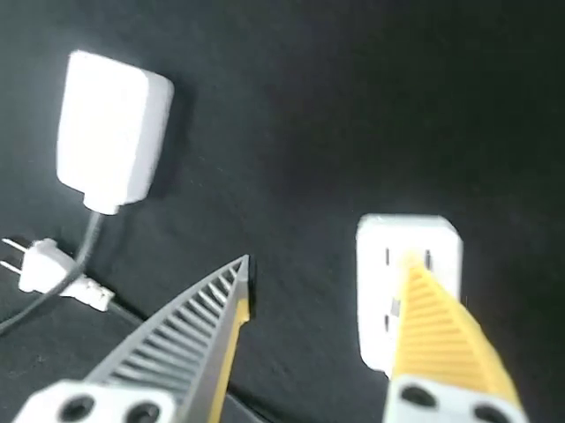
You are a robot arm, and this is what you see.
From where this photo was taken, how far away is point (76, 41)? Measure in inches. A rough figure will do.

6 in.

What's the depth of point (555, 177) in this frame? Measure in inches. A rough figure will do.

5 in.

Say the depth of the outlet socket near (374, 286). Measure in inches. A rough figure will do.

5 in.

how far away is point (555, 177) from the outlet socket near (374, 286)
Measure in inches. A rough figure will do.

3 in.

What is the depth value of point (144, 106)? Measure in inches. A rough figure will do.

6 in.

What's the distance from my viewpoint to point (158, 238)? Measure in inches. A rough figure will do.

7 in.

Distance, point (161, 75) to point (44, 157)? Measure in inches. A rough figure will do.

3 in.

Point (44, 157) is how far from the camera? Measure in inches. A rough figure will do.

7 in.

